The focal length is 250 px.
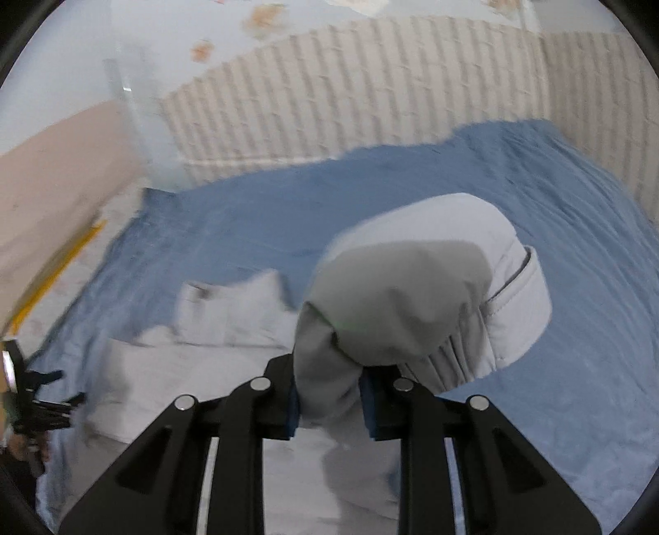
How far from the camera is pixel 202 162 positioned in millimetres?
1043

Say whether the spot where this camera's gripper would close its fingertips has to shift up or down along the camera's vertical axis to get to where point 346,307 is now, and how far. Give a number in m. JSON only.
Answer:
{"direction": "up", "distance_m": 0.026}

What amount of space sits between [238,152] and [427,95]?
841 mm

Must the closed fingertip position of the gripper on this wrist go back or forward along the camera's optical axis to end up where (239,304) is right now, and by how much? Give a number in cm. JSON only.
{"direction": "forward", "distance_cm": 23.3}

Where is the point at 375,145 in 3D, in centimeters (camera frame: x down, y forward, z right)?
(-50.6, 91.6, 17.9)

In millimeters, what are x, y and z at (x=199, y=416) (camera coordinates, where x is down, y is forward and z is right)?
(46, 64, -42)

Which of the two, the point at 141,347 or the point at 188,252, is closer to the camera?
the point at 141,347

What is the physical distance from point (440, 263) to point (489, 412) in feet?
0.17

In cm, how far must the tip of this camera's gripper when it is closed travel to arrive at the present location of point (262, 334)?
22.5

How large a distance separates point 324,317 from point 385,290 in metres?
0.02

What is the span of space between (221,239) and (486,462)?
28.45 inches

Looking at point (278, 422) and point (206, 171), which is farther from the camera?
point (206, 171)

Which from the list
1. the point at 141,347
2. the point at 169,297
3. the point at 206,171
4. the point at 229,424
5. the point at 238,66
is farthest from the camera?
the point at 206,171

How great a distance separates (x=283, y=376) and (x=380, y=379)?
0.04m

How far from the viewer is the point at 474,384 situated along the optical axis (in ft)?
0.80

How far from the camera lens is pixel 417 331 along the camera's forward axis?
73mm

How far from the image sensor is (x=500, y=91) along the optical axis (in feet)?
2.14

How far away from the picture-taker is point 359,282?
74 mm

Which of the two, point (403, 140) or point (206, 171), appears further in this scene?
point (206, 171)

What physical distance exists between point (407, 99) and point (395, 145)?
0.668ft

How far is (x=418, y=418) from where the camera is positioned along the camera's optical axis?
0.06m

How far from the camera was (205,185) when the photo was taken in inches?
42.18

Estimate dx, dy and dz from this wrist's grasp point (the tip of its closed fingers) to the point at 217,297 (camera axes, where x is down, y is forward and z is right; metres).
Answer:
(0.005, 0.255, -0.187)

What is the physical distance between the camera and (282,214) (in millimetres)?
680

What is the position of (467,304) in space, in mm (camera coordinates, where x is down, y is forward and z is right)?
(10, 73, 44)

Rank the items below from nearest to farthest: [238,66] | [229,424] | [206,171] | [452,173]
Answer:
[229,424] < [452,173] < [238,66] < [206,171]

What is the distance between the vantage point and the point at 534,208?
438mm
